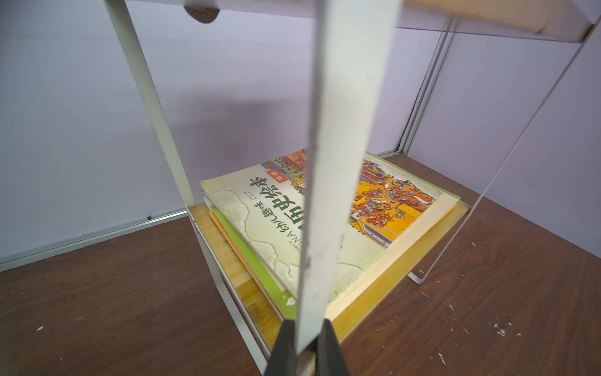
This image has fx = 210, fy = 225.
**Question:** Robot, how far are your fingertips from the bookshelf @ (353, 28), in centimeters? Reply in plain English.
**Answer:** The gap between the jaw tips and the bookshelf @ (353, 28) is about 9.8 centimeters.

